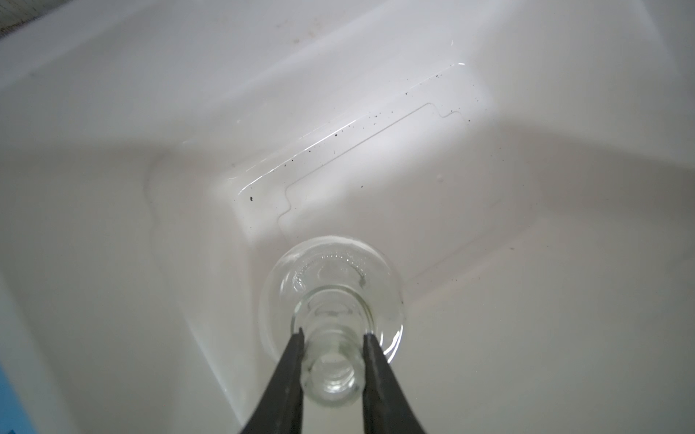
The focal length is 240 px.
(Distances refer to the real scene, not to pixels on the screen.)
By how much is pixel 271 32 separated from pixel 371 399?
0.134 meters

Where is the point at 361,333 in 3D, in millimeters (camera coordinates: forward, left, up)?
(98, -5, -43)

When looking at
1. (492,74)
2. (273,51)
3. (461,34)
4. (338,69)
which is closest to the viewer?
(273,51)

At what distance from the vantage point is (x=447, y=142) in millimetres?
254

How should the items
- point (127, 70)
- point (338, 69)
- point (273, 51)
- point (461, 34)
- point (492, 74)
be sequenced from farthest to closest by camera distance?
point (492, 74) > point (461, 34) > point (338, 69) > point (273, 51) > point (127, 70)

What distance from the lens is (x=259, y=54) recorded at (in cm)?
10.9

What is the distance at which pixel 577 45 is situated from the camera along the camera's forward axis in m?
0.164

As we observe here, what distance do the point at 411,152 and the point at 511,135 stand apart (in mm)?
99

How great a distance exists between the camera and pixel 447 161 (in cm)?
25.6

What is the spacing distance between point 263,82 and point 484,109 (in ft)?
0.727

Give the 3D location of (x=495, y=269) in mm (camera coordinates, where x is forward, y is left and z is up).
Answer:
(263, -152, -50)

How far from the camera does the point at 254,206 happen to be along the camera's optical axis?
0.788ft

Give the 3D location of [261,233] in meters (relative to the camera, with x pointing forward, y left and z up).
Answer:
(0.241, 0.086, -0.015)

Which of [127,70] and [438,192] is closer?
[127,70]

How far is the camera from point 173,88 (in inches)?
3.97

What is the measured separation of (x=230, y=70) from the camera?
0.356 feet

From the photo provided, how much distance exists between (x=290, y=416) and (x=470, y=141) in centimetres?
26.6

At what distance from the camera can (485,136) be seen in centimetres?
25.5

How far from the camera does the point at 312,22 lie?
108 millimetres

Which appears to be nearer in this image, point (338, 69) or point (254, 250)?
point (338, 69)

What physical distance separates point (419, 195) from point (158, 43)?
0.741 ft

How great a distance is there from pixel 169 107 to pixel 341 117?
6.03 inches

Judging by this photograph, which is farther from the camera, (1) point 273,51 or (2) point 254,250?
(2) point 254,250
